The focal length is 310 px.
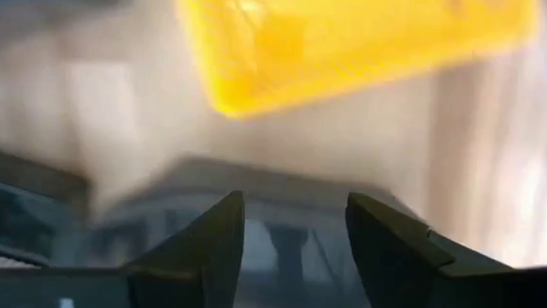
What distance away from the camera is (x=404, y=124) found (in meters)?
0.214

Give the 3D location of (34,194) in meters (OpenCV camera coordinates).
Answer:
(-0.183, 0.031, 0.235)

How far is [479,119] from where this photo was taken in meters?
0.213

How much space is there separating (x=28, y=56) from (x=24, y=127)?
0.167ft

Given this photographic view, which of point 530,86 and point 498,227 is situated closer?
point 530,86

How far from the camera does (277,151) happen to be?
8.72 inches

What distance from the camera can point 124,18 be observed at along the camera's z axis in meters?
0.197

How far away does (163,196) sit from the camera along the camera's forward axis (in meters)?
0.233

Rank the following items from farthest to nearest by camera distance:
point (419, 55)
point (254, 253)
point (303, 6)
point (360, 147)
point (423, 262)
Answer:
point (254, 253) → point (360, 147) → point (303, 6) → point (419, 55) → point (423, 262)

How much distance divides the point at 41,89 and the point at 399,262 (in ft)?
0.802

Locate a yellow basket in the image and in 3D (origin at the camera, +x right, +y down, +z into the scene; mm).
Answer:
(349, 31), at (48, -78, 196)

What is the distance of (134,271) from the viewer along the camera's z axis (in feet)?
0.115

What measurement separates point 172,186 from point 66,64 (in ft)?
0.356

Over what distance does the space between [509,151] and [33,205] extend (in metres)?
0.354

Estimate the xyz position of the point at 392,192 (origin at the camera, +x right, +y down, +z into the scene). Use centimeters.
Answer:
(8.7, 2.8, 22.9)

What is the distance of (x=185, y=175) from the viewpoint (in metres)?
0.228

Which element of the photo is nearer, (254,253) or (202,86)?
(202,86)

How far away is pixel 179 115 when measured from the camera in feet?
0.705
